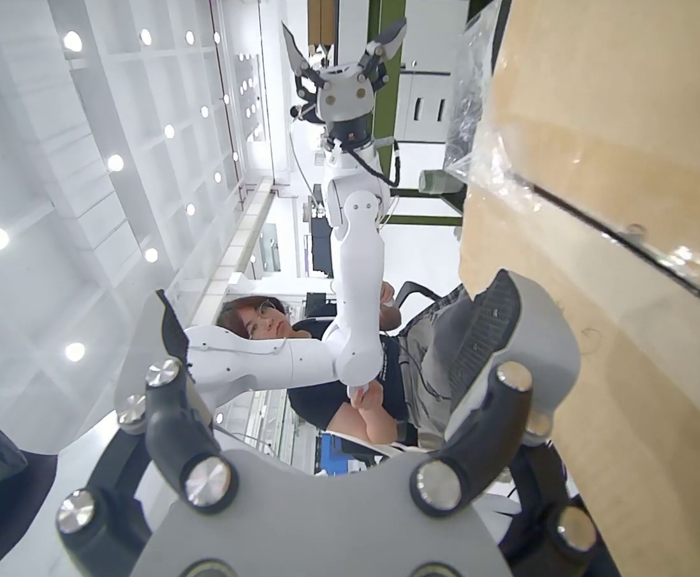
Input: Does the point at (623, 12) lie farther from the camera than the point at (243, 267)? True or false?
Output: false
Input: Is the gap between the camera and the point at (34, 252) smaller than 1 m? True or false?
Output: false
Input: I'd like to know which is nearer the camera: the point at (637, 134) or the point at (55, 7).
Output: the point at (637, 134)
